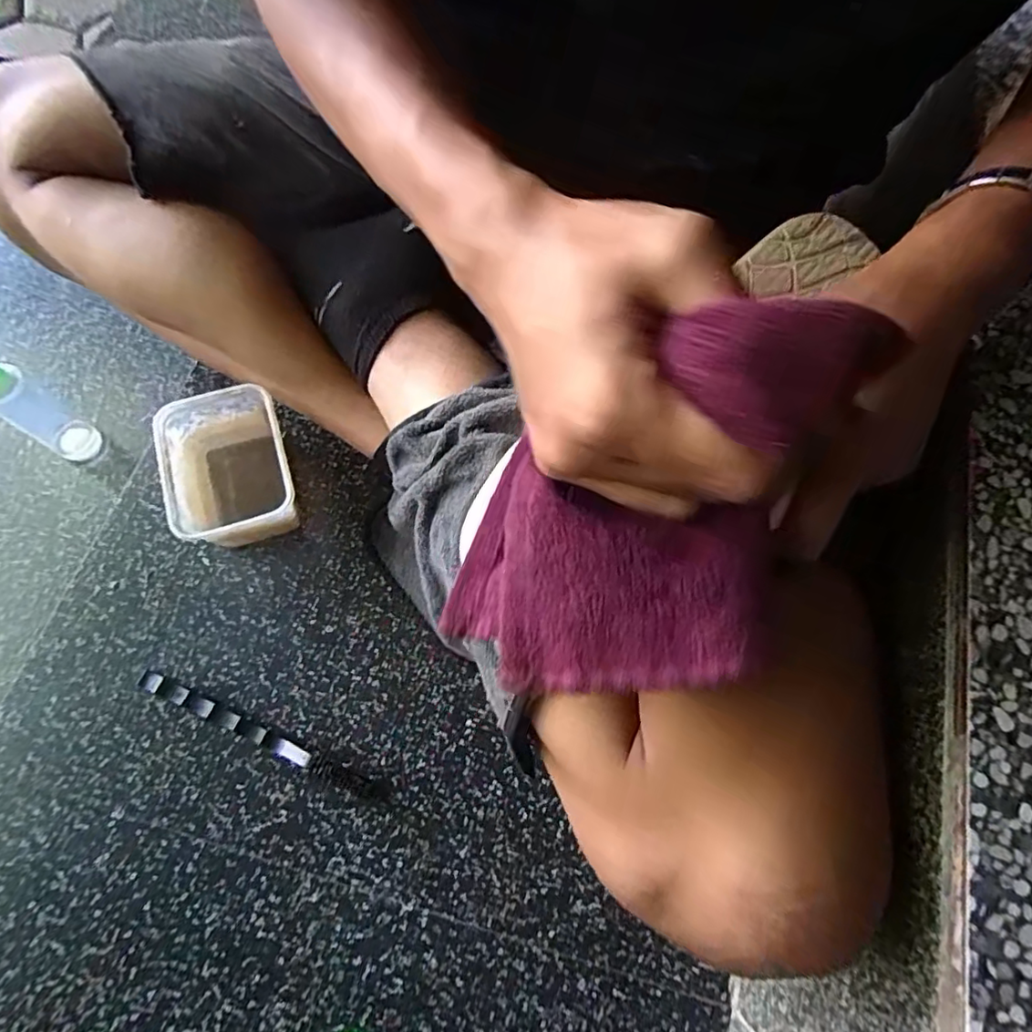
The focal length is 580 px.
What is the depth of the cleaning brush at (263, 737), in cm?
37.8
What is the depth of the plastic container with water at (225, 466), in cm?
41.8
